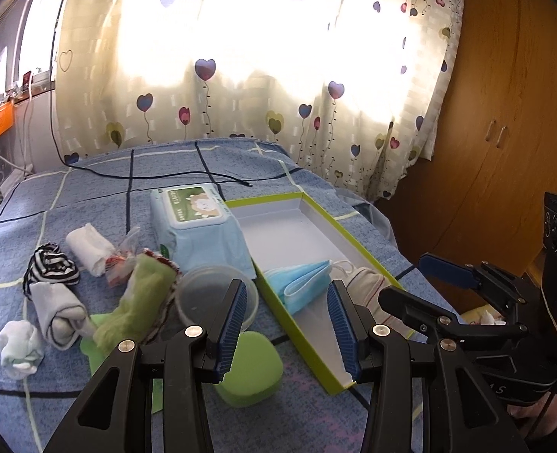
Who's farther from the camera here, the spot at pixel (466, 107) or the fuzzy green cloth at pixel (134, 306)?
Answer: The spot at pixel (466, 107)
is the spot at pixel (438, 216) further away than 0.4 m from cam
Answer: Yes
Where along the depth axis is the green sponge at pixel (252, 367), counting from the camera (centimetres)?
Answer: ~14.0 cm
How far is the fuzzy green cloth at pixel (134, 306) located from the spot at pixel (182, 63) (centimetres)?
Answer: ~57.2 cm
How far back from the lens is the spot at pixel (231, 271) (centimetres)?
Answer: ~20.4 cm
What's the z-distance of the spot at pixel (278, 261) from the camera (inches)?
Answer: ~12.1 in
